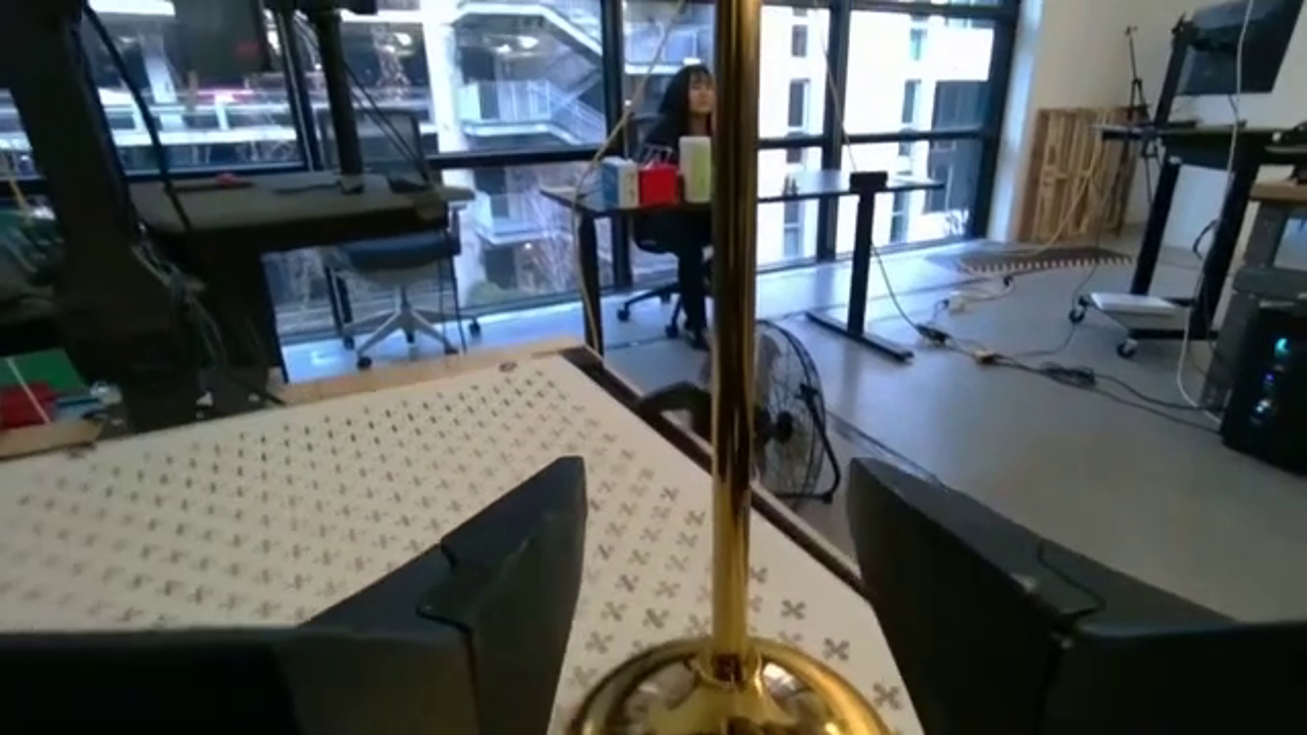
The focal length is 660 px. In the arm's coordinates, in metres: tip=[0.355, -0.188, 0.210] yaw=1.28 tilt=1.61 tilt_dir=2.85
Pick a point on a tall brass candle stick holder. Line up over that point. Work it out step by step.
Tall brass candle stick holder: pixel (728, 682)
Where the gripper would land: (730, 480)
Error right in the image ≈ 0.000 m
Error up in the image ≈ -0.002 m
Image right, in the arm's axes = (cos(yaw), sin(yaw)) = (cos(1.28), sin(1.28)) = (0.287, 0.958)
Image up, in the arm's axes = (-sin(yaw), cos(yaw)) = (-0.958, 0.287)
Move = error right * image right + error up * image up = 0.000 * (0.287, 0.958) + (-0.002) * (-0.958, 0.287) = (0.002, -0.001) m
Target = tip + move = (0.355, -0.188) + (0.002, -0.001) = (0.357, -0.189) m
Length of the move = sqrt(0.002^2 + (-0.001)^2) = 0.002 m
Lined up to begin with (within 0.02 m)? 0.002 < 0.02, so yes
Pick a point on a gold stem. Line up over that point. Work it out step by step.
Gold stem: pixel (732, 509)
Where the gripper would land: (730, 480)
Error right in the image ≈ -0.001 m
Error up in the image ≈ -0.004 m
Image right, in the arm's axes = (cos(yaw), sin(yaw)) = (cos(1.28), sin(1.28)) = (0.287, 0.958)
Image up, in the arm's axes = (-sin(yaw), cos(yaw)) = (-0.958, 0.287)
Move = error right * image right + error up * image up = -0.001 * (0.287, 0.958) + (-0.004) * (-0.958, 0.287) = (0.004, -0.002) m
Target = tip + move = (0.355, -0.188) + (0.004, -0.002) = (0.359, -0.190) m
Length of the move = sqrt(0.004^2 + (-0.002)^2) = 0.004 m
Lined up to begin with (within 0.02 m)? 0.004 < 0.02, so yes
